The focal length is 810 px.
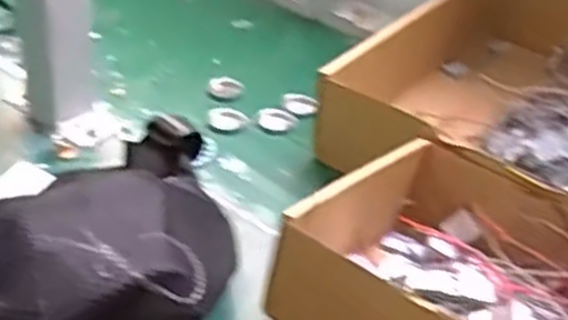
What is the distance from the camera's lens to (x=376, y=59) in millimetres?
670

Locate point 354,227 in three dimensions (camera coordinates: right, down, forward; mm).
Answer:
(45, 43, 525)

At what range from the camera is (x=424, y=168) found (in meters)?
0.565

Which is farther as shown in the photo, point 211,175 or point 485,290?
point 211,175

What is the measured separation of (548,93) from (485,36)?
0.143 m

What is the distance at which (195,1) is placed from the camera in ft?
2.927

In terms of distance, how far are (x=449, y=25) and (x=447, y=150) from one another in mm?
217

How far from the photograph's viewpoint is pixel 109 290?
450 millimetres

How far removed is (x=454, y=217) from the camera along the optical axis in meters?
0.571

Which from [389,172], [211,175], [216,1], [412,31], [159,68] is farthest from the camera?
[216,1]

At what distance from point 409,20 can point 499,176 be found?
0.192m

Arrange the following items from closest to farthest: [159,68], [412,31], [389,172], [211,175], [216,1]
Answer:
[389,172]
[211,175]
[412,31]
[159,68]
[216,1]

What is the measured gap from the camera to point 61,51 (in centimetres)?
61.9

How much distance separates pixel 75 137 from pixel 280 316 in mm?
263

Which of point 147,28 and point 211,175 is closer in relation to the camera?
point 211,175

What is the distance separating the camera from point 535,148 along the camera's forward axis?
0.632m

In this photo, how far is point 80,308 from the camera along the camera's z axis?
434 mm

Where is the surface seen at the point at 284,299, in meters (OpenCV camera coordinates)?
(0.000, 0.081, 0.468)

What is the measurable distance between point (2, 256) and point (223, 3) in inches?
21.41

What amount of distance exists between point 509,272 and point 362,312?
0.371 ft

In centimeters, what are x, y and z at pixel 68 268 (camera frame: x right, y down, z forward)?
(-11.7, 5.9, 43.3)

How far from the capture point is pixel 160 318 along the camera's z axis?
0.459 m

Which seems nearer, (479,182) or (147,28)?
(479,182)
